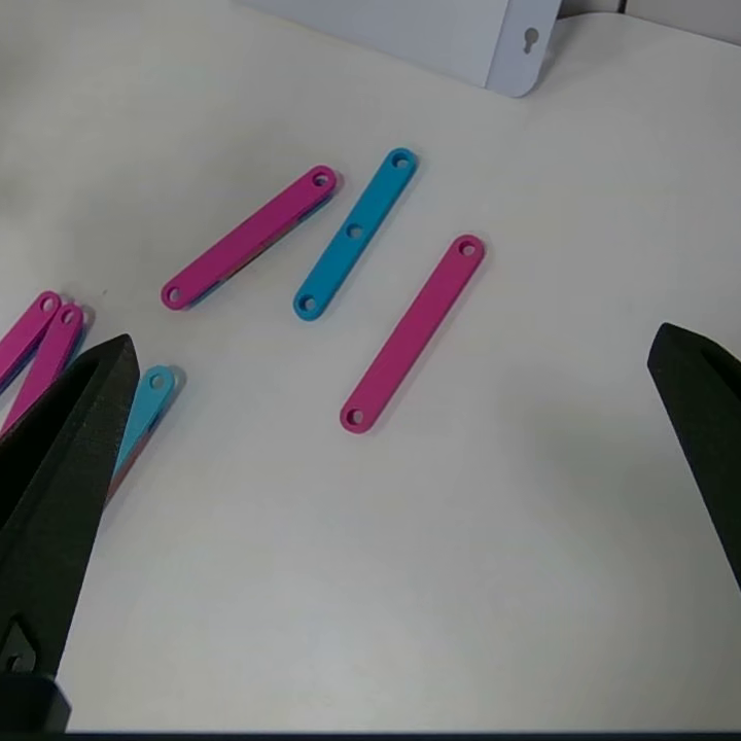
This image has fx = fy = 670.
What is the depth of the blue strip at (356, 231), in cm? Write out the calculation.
Physical size ≈ 12.1 cm
Endpoints: (300, 317), (410, 150)
Size in pixels = √((410 - 300)² + (317 - 150)²) = 200 px
Depth = focal length × physical size / size in pixels = 670 × 12.1 / 200 = 40.5 cm
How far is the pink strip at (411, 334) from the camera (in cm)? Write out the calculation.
Physical size ≈ 13.0 cm
Endpoints: (348, 429), (477, 236)
Size in pixels = √((477 - 348)² + (429 - 236)²) = 232 px
Depth = focal length × physical size / size in pixels = 670 × 13.0 / 232 = 37.5 cm
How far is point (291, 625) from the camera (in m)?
0.35
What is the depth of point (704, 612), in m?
0.31
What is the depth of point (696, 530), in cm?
31.7
